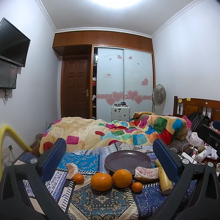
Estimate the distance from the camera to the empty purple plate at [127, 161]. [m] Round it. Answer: 0.4 m.
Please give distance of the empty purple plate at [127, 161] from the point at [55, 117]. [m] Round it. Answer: 2.7 m.
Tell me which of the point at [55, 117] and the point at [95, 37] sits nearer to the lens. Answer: The point at [95, 37].
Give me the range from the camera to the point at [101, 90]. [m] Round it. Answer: 2.3 m.
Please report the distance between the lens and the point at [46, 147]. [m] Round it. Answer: 0.6 m.
